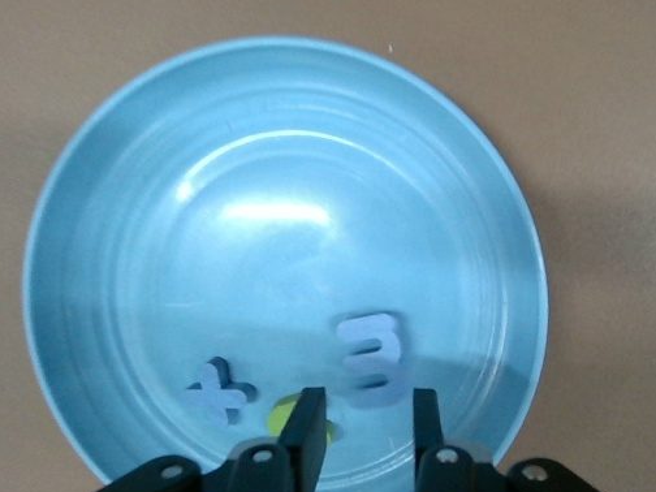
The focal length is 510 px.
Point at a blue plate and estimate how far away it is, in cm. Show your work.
Position in the image: (277, 186)
Opposite edges: (39, 198), (541, 375)
Span in the image = sqrt((541 - 39)^2 + (375 - 198)^2) = 532 px
True span: about 19.9 cm
Depth = focal length * true span / span in the image = 510 * 19.9 / 532 = 19.1 cm
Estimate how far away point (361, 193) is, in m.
0.20
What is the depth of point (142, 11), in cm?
20.8
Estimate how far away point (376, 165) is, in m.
0.20
